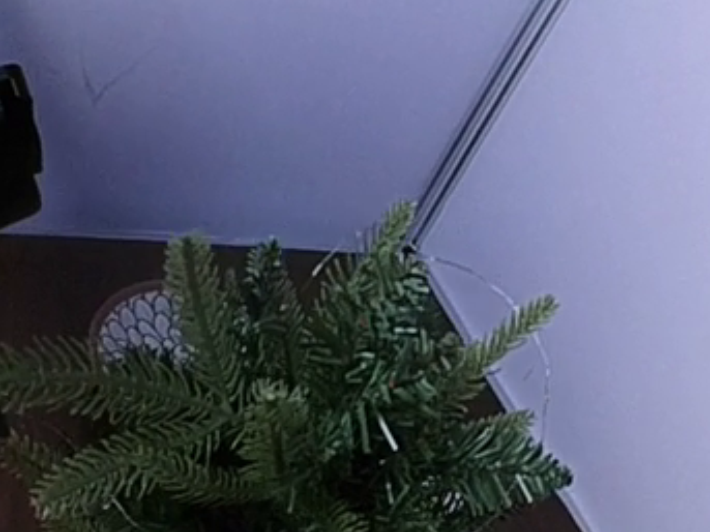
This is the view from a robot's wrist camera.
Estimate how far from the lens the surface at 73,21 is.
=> 0.681m.
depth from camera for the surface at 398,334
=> 0.264m.
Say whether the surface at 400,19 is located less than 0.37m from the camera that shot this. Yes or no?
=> No.
